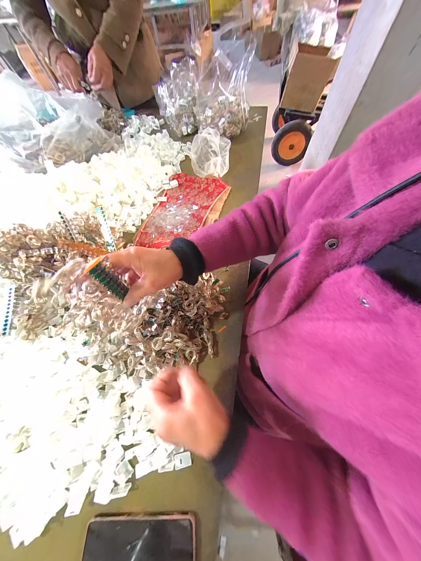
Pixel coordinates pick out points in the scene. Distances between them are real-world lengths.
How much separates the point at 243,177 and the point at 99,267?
588mm

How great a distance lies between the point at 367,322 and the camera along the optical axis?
16.1cm

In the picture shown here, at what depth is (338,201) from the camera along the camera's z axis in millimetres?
218

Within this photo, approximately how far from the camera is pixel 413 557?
0.420ft

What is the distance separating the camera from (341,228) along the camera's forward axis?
0.564ft

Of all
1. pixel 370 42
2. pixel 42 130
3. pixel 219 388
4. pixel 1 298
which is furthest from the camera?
pixel 370 42

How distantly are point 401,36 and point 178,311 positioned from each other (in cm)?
123.8

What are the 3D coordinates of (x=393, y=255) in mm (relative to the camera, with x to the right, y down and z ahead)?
(155, -21, 152)

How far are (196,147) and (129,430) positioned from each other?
0.834 meters

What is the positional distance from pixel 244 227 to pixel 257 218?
0.032m

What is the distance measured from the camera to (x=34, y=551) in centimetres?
27.0

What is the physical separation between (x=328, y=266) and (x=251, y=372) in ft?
0.908

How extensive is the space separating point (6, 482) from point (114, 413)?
0.199m

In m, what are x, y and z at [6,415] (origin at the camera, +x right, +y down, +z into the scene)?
(-0.385, 0.254, 0.337)

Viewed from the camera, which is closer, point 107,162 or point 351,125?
point 107,162

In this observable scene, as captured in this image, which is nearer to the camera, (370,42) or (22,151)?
(22,151)

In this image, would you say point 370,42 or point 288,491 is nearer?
point 288,491

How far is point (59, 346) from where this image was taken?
39.4cm

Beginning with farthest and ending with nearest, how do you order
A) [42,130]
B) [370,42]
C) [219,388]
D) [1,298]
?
[370,42] > [42,130] > [1,298] > [219,388]

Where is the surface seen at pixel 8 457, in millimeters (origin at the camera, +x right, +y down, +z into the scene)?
(-358, 313, 316)

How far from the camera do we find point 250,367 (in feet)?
1.236

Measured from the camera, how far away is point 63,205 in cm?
52.1

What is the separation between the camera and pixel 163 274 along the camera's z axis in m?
0.259
